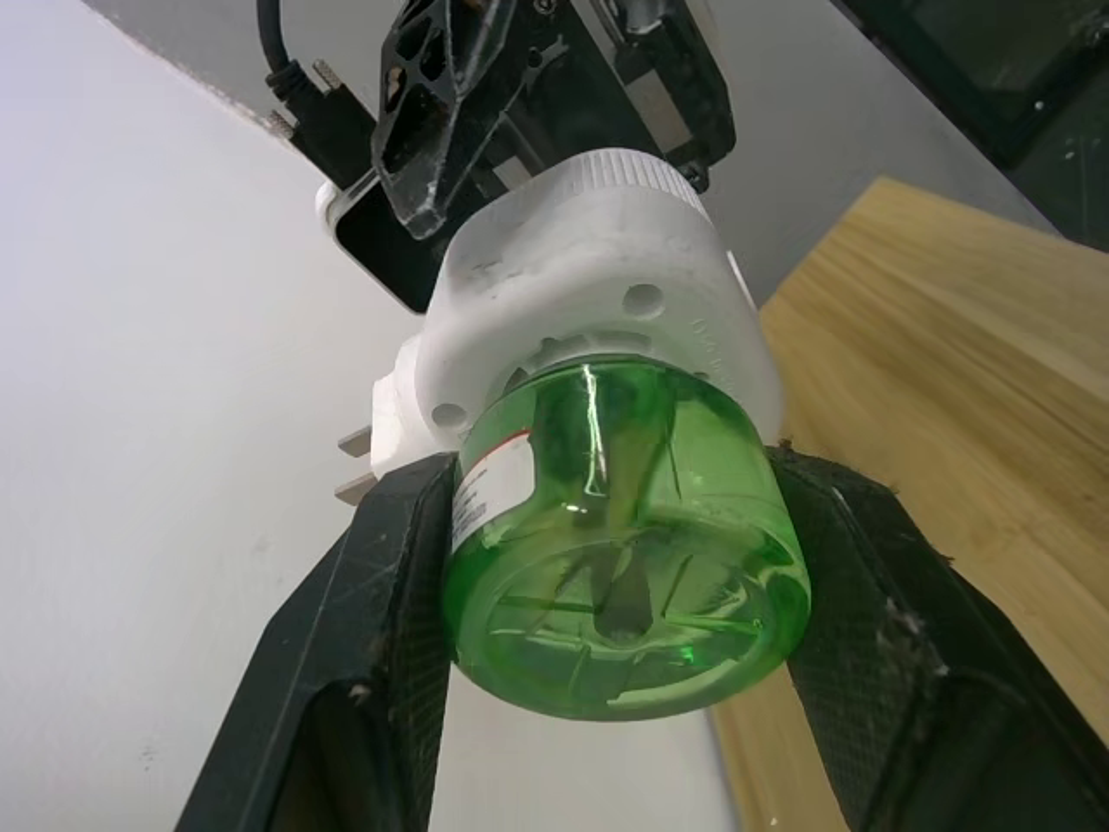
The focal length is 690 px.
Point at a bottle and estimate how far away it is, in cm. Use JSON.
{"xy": [622, 519], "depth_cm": 6.9}
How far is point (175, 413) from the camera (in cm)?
30.9
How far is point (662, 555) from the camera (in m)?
0.070
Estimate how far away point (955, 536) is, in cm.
30.4
